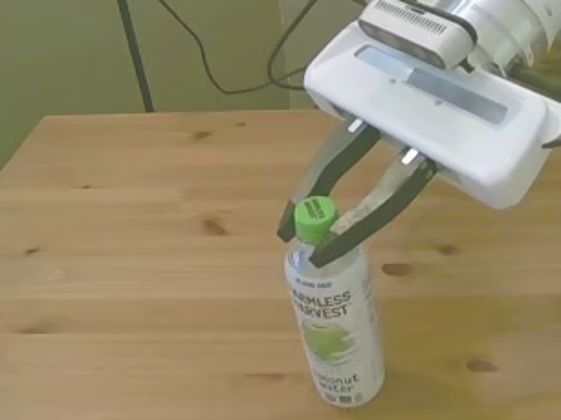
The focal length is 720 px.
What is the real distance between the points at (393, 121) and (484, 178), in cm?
8.6
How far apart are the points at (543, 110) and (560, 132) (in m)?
0.018
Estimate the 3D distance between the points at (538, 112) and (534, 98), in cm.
1.2
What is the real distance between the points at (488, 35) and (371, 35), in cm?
10.4
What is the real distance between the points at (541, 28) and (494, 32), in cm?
3.9
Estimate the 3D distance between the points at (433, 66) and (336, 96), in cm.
7.6
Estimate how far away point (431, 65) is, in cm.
51.4
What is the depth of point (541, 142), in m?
0.458
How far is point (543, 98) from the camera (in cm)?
46.3
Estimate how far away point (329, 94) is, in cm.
54.2
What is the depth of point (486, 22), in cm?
48.9
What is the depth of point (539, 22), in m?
0.500
